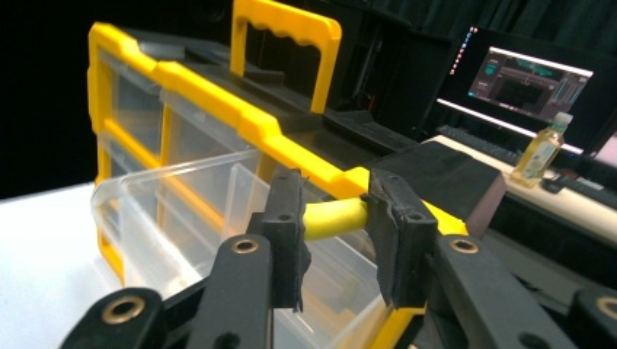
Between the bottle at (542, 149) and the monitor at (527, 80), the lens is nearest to the bottle.
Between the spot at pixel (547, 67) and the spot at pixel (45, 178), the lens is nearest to the spot at pixel (45, 178).
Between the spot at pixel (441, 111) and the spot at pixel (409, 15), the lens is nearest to the spot at pixel (441, 111).
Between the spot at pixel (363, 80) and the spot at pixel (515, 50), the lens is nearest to the spot at pixel (515, 50).
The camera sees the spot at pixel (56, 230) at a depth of 47 centimetres.
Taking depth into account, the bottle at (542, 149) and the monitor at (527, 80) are 48 centimetres apart.
